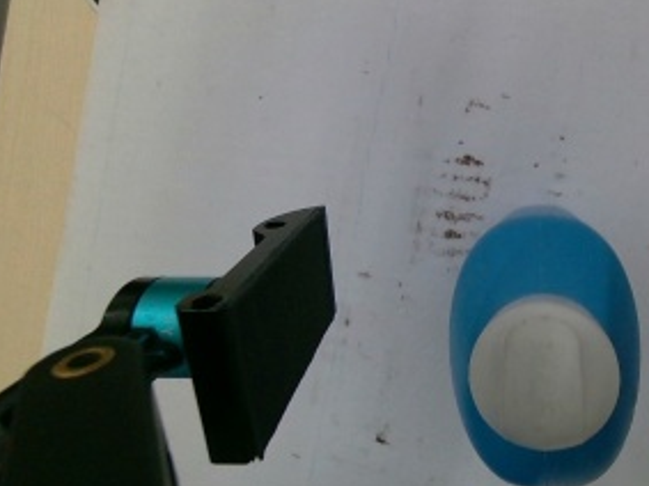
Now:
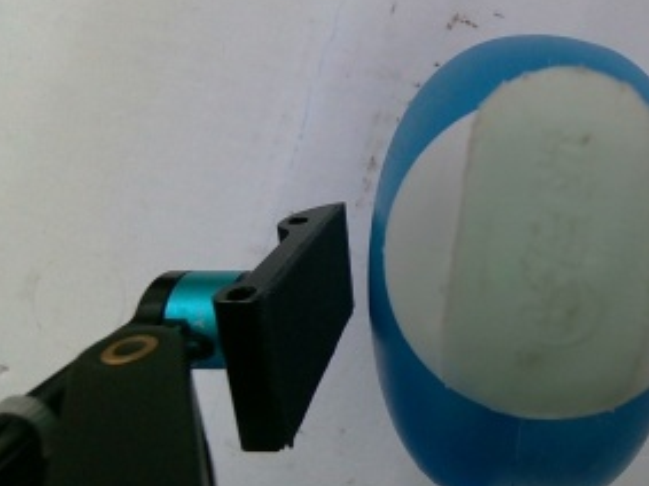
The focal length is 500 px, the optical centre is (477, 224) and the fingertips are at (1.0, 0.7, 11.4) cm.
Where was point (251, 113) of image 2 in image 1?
[317, 198]
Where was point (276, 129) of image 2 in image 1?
[339, 208]
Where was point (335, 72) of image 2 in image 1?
[380, 157]
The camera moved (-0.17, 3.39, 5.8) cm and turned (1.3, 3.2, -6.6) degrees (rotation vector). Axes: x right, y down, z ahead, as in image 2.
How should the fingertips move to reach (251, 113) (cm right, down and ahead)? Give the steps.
Match in image 1: (317, 198)
Lens distortion: small
With the camera's turn undone = (317, 198) rotated by (-1.3, -3.2, 6.6) degrees = (289, 189)
Shift in y = 189 - 113 = 76 px
Pixels from centre = 189 - 224 = -35 px
Depth = (focal length · move down - pixels from centre · move ahead) / shift = (500 · 3.39 - (-35) · 5.8) / 76 = (1695 - (-203)) / 76 = 1898 / 76 = 25.0 cm
Right of the camera = (x - centre x) · depth / focal length = (251 - 477) · 25.0 / 500 = -11.3 cm
Down from the camera = (y - centre y) · depth / focal length = (113 - 224) · 25.0 / 500 = -5.5 cm
From the fingertips = (right, down, depth) - fingertips = (-11.3, -5.5, 25.0) - (1.0, 0.7, 11.4) = (-12.3, -6.2, 13.6) cm
Between the fingers? no
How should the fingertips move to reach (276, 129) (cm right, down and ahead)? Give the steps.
Match in image 1: (339, 208)
Lens distortion: small
With the camera's turn undone = (339, 208) rotated by (-1.3, -3.2, 6.6) degrees = (311, 202)
Shift in y = 202 - 129 = 73 px
Pixels from centre = 202 - 224 = -22 px
Depth = (focal length · move down - pixels from centre · move ahead) / shift = (500 · 3.39 - (-22) · 5.8) / 73 = (1695 - (-127.6)) / 73 = 1822.6 / 73 = 25.0 cm
Right of the camera = (x - centre x) · depth / focal length = (276 - 477) · 25.0 / 500 = -10.1 cm
Down from the camera = (y - centre y) · depth / focal length = (129 - 224) · 25.0 / 500 = -4.8 cm
From the fingertips = (right, down, depth) - fingertips = (-10.1, -4.8, 25.0) - (1.0, 0.7, 11.4) = (-11.1, -5.5, 13.6) cm
Between the fingers? no
